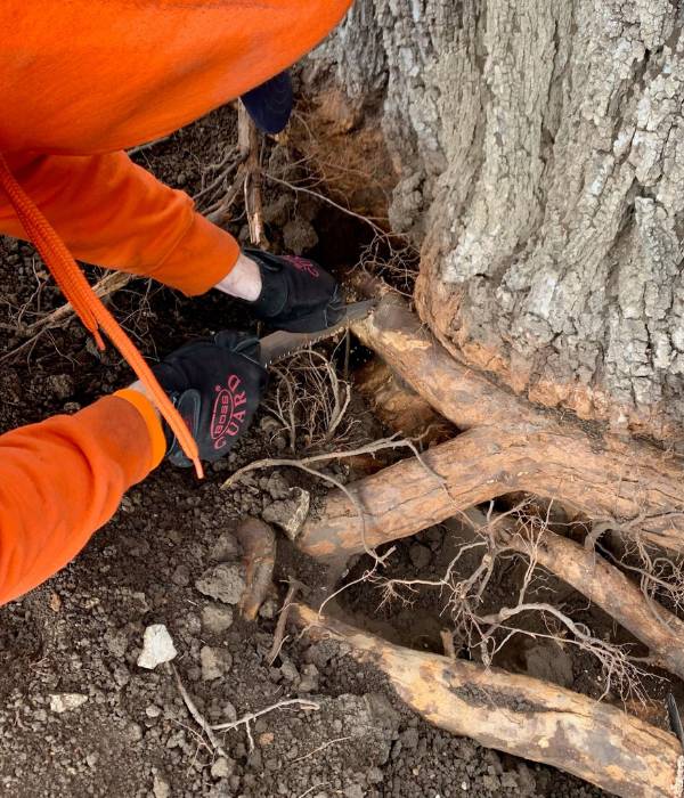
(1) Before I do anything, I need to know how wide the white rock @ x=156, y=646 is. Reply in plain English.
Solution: 44mm, roughly.
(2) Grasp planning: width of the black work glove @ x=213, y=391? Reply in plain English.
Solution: 110mm, roughly.
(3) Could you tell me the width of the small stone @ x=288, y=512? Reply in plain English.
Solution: Close to 36mm.
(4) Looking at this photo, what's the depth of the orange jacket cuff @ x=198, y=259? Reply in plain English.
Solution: The orange jacket cuff @ x=198, y=259 sits about 1002mm away.
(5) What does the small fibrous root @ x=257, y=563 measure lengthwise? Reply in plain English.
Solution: Roughly 102mm.
